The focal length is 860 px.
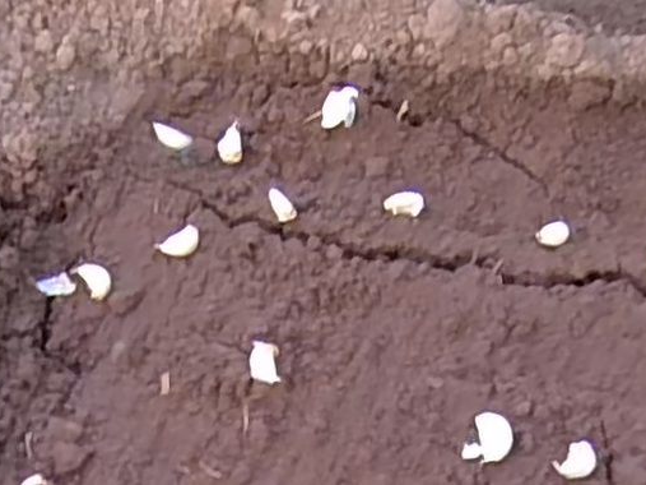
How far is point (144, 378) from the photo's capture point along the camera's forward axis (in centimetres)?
62.1

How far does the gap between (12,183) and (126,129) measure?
13.0 centimetres

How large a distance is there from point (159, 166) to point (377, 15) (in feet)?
0.905

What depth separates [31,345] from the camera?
621 millimetres

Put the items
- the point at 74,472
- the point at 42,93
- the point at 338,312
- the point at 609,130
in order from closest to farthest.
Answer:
the point at 74,472, the point at 338,312, the point at 42,93, the point at 609,130

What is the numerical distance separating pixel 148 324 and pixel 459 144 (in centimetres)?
34.8

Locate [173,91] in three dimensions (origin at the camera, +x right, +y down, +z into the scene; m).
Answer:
(-0.142, -0.144, 0.822)

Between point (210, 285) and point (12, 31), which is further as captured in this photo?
point (12, 31)

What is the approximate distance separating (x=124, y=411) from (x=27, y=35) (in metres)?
0.386

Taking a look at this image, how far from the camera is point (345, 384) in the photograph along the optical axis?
25.15 inches

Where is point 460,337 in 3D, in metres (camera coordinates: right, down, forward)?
(0.108, 0.075, 0.681)

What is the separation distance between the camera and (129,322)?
26.00 inches

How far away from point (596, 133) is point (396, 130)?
0.644 feet

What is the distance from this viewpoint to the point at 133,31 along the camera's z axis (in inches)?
33.14

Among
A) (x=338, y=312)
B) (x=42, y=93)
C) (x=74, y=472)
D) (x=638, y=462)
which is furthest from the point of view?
(x=42, y=93)

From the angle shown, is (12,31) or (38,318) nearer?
(38,318)

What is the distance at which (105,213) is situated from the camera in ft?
2.361

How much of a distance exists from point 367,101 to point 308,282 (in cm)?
21.7

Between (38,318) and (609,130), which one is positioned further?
(609,130)

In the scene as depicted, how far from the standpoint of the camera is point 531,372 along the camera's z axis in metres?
0.667

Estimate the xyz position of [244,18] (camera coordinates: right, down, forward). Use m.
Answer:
(-0.079, -0.223, 0.857)

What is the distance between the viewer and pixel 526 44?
0.856 m

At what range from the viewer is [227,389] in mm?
621
